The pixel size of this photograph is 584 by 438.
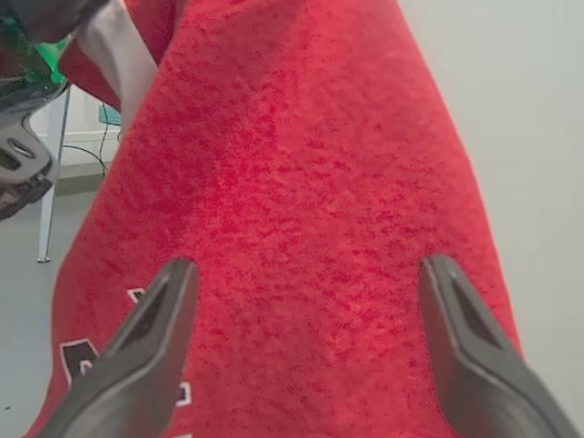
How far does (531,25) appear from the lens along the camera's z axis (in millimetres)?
632

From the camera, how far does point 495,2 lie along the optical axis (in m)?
0.65

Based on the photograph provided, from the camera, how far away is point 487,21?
65.9 cm

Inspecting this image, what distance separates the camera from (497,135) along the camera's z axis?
684 millimetres

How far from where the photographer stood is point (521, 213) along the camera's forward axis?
27.15 inches

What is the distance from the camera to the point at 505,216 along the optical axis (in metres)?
0.70

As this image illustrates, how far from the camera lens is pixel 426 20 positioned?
0.70 metres

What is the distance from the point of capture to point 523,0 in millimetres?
630

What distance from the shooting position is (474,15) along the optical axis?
66.6 cm
